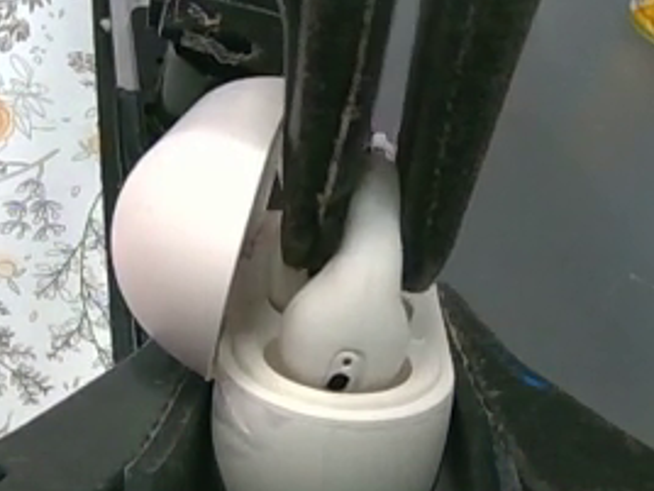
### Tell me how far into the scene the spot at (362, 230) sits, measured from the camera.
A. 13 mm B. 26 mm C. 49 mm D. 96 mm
D

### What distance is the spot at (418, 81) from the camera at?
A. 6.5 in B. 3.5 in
B

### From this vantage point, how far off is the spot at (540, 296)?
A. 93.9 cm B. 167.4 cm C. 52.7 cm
C

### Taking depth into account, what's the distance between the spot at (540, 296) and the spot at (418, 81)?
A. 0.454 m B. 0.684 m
A

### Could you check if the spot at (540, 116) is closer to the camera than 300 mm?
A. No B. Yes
A

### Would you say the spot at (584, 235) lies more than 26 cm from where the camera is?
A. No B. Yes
B

